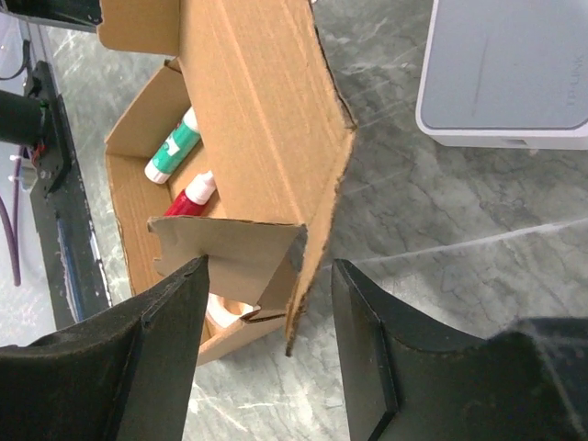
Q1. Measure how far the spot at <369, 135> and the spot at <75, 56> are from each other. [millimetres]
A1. 439 millimetres

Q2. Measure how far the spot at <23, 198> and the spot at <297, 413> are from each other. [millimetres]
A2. 516 millimetres

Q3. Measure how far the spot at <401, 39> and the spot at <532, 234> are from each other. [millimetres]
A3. 120 millimetres

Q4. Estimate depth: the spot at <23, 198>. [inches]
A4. 21.6 inches

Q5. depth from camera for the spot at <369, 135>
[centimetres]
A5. 22.1 centimetres

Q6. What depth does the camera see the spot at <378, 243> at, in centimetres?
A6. 21.3 centimetres

